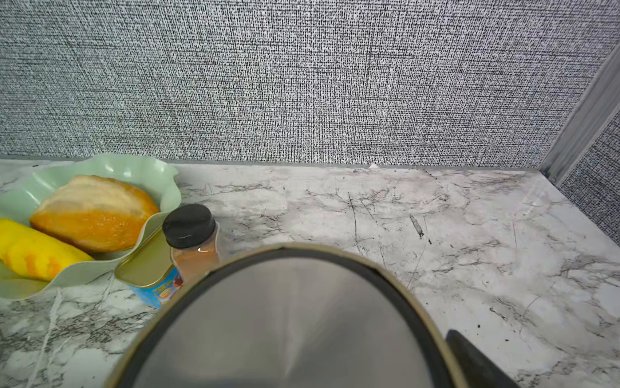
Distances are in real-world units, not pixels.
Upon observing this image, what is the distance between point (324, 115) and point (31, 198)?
0.444 metres

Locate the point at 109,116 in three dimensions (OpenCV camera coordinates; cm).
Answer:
(-38.3, -13.8, 48.8)

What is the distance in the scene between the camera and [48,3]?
0.389 meters

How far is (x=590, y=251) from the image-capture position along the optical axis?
0.996 ft

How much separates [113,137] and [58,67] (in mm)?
123

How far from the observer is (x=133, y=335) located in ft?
0.819

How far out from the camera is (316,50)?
40.9 cm

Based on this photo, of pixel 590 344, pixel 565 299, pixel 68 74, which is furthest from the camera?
pixel 68 74

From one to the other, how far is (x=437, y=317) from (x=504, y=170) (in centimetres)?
33.0

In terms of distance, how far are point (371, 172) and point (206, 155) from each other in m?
0.341

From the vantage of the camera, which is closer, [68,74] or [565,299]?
[565,299]

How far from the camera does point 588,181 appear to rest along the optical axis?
41.1 cm

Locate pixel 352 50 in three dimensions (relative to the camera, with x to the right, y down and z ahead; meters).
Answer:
(0.071, -0.219, 0.405)

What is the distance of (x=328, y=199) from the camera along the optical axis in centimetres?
38.3

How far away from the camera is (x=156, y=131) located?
0.501 m

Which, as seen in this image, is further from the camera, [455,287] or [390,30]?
[390,30]

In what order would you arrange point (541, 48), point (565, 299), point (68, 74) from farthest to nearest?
point (68, 74), point (541, 48), point (565, 299)

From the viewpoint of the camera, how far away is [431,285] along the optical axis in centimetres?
27.6

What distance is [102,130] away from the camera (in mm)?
505

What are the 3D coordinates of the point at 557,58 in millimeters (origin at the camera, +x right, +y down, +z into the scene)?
(402, -205, 385)

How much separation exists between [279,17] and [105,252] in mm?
389

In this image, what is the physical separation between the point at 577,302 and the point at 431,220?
6.79 inches

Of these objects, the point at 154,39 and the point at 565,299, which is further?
the point at 154,39
